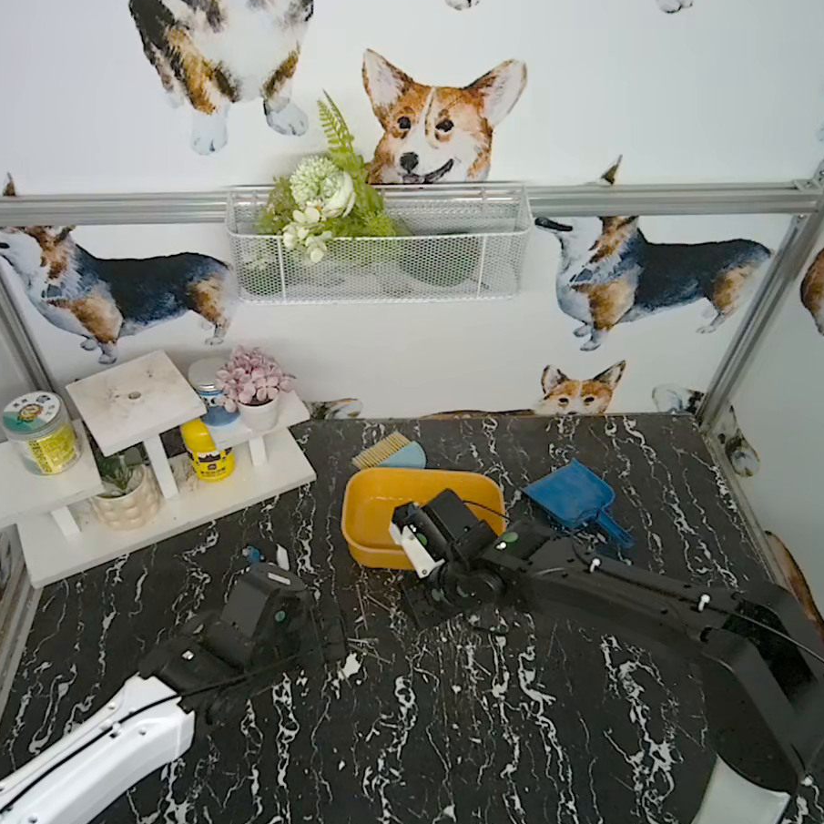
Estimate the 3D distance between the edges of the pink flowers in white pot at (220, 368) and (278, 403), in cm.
9.5
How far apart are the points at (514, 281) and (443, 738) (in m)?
0.63
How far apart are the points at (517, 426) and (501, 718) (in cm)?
54.9
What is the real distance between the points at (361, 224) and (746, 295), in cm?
67.8
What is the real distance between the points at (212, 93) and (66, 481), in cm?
54.8
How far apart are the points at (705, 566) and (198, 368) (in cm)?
81.8
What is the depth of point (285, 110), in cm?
86.8
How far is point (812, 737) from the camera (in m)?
0.49
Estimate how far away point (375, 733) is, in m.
0.88
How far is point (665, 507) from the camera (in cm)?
111.9
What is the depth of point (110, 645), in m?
0.96
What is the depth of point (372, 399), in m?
1.26
